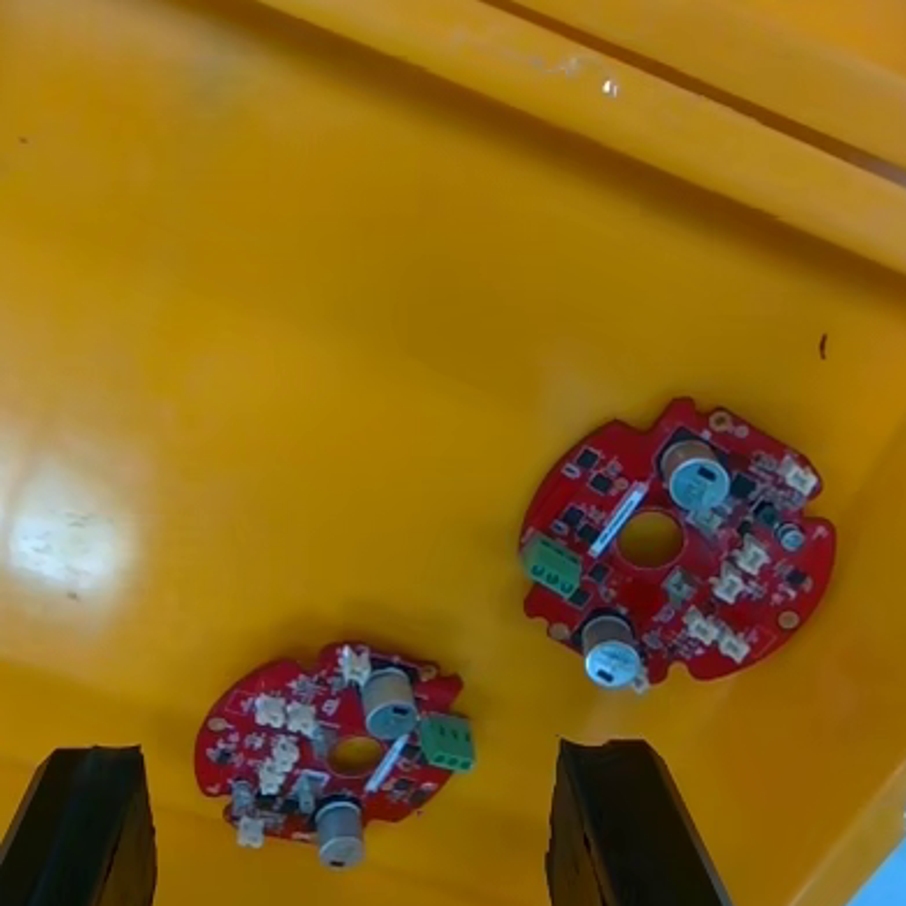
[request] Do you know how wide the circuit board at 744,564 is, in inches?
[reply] 4
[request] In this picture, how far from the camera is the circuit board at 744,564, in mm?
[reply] 267
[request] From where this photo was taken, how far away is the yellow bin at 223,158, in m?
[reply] 0.24
